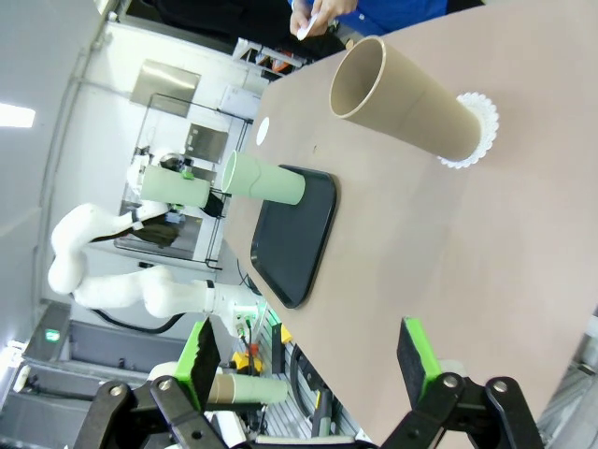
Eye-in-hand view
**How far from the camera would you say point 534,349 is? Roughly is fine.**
Roughly 0.23 meters.

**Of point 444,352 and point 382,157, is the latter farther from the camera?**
yes

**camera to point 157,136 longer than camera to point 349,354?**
yes

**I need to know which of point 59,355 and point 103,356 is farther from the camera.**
Probably point 103,356.

